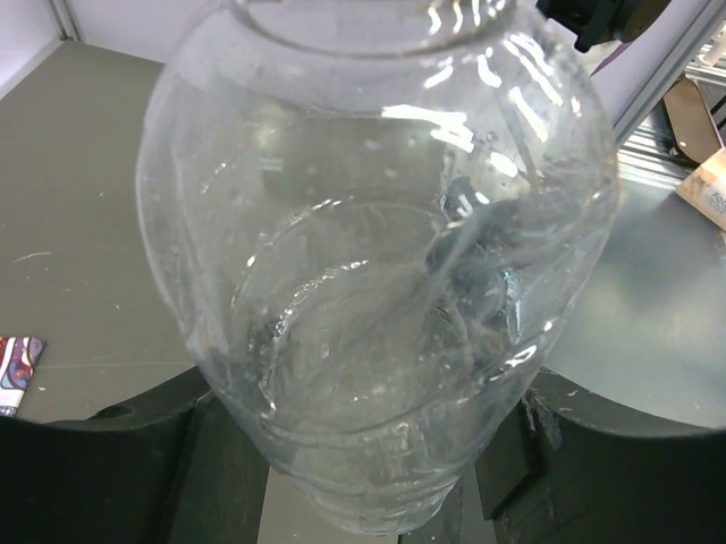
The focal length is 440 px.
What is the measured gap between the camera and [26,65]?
0.743 metres

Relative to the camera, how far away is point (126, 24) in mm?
789

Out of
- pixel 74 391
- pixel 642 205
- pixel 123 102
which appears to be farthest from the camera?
pixel 642 205

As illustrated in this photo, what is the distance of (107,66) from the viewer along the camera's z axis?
0.771 m

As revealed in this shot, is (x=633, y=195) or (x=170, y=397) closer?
(x=170, y=397)

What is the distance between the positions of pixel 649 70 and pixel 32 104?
1.001 m

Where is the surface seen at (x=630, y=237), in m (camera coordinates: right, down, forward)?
(0.438, -0.059, 0.736)

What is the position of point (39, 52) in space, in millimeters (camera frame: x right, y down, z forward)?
(-579, -387, 771)

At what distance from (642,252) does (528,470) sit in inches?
30.24

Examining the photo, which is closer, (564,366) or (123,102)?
(564,366)

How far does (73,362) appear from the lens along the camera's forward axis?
487mm

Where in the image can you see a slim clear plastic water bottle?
(374, 283)

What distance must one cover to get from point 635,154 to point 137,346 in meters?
0.917

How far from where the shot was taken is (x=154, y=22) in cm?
77.5

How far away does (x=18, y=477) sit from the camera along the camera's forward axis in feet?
0.133

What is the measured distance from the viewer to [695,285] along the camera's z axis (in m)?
0.701

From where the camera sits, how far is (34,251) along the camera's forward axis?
21.77 inches

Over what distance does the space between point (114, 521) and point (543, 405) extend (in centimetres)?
6.9
